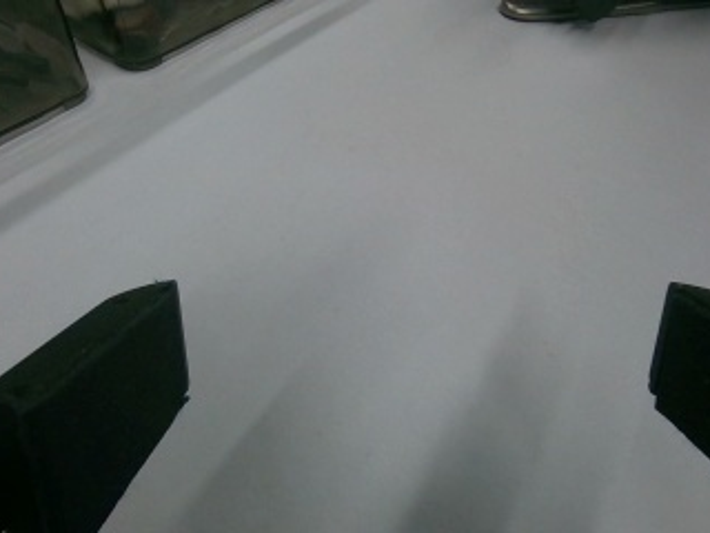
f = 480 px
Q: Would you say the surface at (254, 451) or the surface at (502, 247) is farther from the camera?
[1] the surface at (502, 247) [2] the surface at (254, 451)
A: 1
